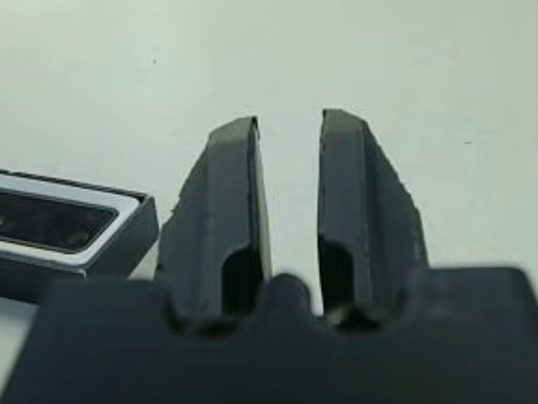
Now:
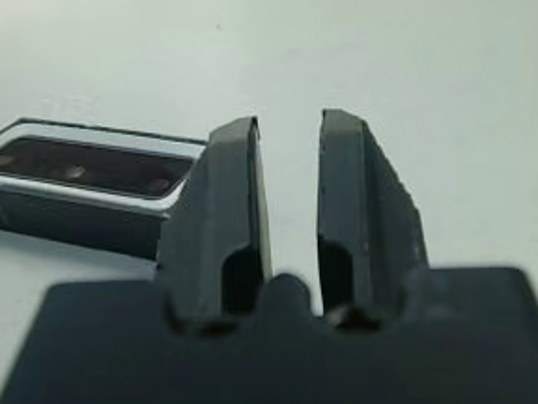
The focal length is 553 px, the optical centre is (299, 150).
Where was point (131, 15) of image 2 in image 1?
[67, 44]
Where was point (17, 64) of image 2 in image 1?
out of view
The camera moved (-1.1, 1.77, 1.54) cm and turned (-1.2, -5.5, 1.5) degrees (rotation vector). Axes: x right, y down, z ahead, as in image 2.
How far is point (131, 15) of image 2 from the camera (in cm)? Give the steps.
In image 1: (67, 44)
Lens distortion: small
Without the rotation = (67, 44) rotated by (1.2, 5.5, -1.5) degrees = (124, 41)
Parallax in y = 41 − 15 = 26 px
Pixels from centre = 41 − 150 = -109 px
Depth = (focal length × move down − pixels from centre × move ahead) ÷ parallax = (553 × 1.77 − (-109) × 1.54) ÷ 26 = (978.81 − (-167.86)) ÷ 26 = 1146.67 ÷ 26 = 44.1 cm
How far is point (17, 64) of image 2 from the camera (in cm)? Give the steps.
In image 1: out of view, so can't triangulate
Depth by eye ≈ 36.7 cm
